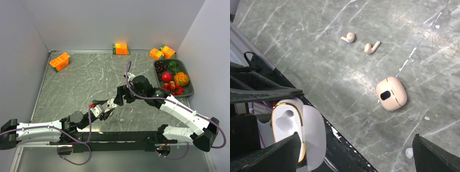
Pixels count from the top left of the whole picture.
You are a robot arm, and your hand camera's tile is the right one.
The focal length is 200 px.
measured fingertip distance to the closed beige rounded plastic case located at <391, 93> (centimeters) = 19.3
